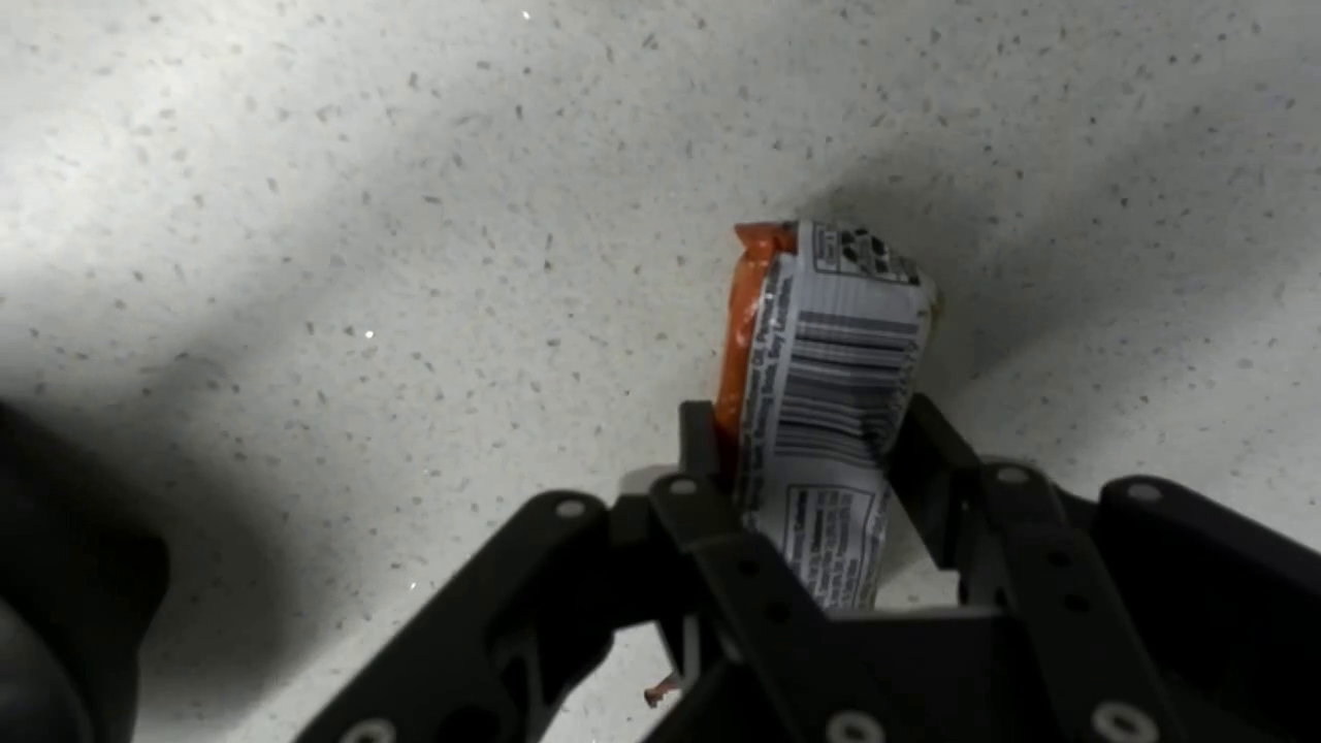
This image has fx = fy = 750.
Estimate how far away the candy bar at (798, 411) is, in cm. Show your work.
Physical span ≈ 3.8 cm
Opposite edges: (715, 401), (901, 424)
Span in pixels = √((901 − 715)² + (424 − 401)²) = 187 px
Distance = focal length × physical span / span in pixels = 750 × 3.8 / 187 = 15.2 cm
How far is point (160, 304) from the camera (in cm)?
17.9
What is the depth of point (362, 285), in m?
0.183
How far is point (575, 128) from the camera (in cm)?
17.7
